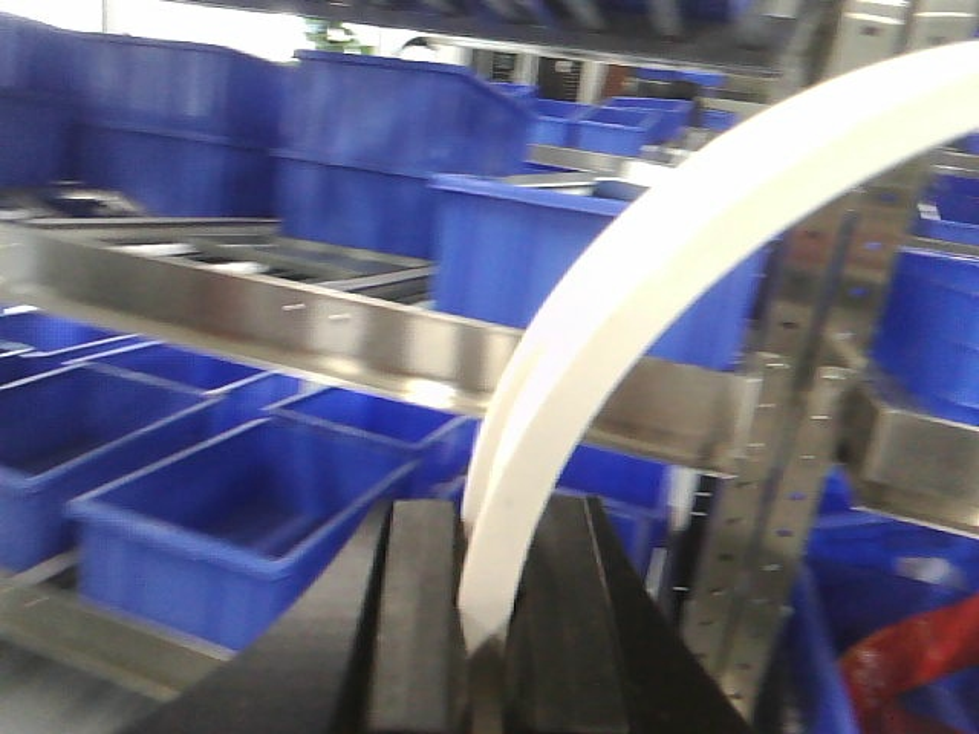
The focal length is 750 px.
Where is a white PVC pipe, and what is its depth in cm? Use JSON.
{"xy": [612, 292], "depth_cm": 8.0}
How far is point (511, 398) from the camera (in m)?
0.107
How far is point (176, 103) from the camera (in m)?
1.350
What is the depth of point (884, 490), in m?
0.799
